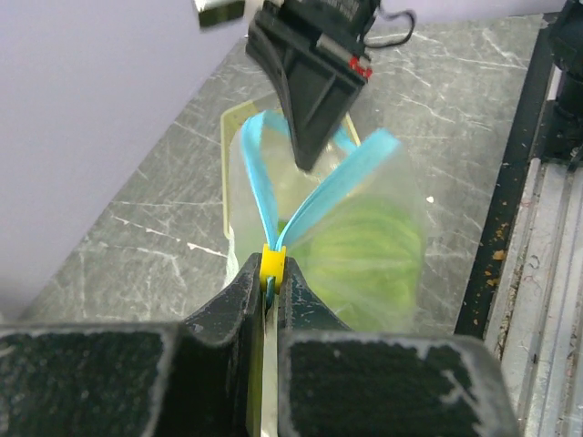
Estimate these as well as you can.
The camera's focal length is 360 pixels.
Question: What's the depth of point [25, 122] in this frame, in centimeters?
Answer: 60.7 cm

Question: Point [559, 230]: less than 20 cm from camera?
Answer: nope

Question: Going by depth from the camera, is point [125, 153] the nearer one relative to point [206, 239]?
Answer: nope

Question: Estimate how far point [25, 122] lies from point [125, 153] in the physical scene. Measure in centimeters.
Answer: 19.6 cm

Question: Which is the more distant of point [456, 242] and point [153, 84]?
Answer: point [153, 84]

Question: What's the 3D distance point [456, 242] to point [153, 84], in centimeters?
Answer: 71.0 cm

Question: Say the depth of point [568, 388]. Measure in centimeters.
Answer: 33.1 cm

